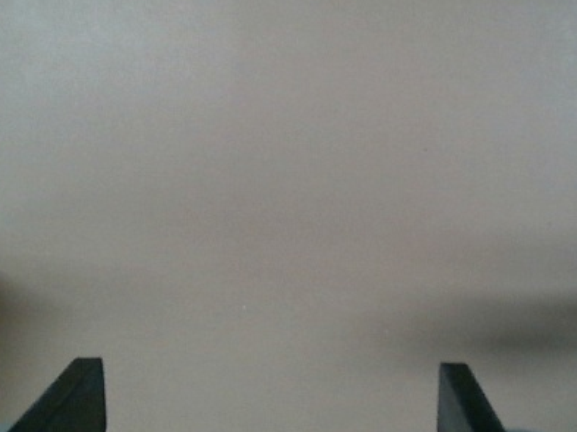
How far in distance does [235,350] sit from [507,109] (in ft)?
1.075

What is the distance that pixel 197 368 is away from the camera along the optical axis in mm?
547

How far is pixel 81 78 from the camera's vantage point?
0.503 m

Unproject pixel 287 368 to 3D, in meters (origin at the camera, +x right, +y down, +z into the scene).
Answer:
(-0.001, 0.140, 0.540)

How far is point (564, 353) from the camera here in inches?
20.41

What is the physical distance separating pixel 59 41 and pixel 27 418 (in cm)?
44.6

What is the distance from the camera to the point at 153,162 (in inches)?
20.18

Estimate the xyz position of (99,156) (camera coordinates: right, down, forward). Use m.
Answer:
(-0.170, -0.054, 0.515)

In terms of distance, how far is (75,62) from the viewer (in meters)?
0.501

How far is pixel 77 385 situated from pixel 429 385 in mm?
448

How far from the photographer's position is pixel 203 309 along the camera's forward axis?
535mm

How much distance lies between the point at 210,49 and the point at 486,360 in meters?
0.376

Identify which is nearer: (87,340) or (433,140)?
(433,140)

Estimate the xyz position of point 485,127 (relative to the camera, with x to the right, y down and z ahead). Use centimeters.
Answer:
(17.2, -7.8, 48.5)

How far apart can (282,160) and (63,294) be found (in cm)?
24.0

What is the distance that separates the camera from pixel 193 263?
1.732 ft

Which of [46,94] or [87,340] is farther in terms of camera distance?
[87,340]

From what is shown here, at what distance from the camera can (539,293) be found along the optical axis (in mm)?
510

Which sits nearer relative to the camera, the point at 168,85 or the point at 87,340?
the point at 168,85

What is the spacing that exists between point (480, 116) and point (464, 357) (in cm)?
22.0

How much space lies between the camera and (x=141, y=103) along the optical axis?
0.503m
